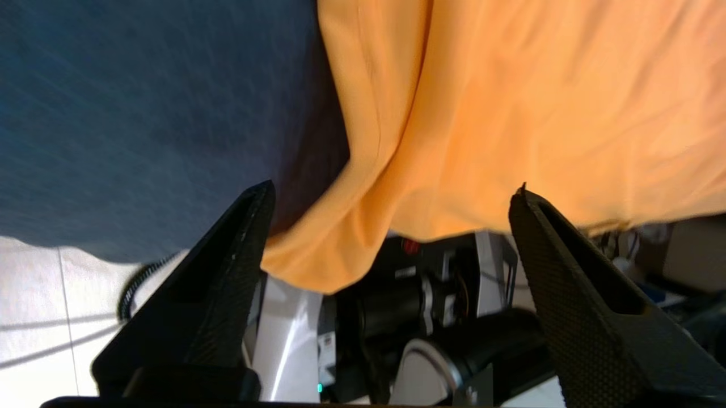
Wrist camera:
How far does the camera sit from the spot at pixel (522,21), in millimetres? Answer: Somewhere near 154 millimetres.
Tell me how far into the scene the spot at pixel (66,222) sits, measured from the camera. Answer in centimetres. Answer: That's 13.7 centimetres.
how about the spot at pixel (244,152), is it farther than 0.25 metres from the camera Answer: no
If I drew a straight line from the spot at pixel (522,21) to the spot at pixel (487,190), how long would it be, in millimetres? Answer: Looks like 84 millimetres.
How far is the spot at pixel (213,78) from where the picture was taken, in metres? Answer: 0.120 metres from the camera.
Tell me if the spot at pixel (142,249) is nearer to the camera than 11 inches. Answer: yes
